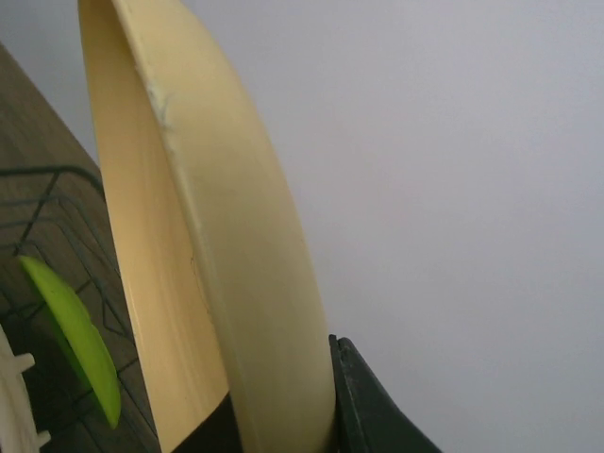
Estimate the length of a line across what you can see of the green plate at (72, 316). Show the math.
Real span: about 12.3 cm
Edges: (40, 261), (120, 407)
Apparent span = sqrt((120 - 40)^2 + (407 - 261)^2) = 166 px
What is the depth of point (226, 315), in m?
0.053
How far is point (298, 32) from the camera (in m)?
0.346
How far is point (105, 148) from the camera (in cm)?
16.8
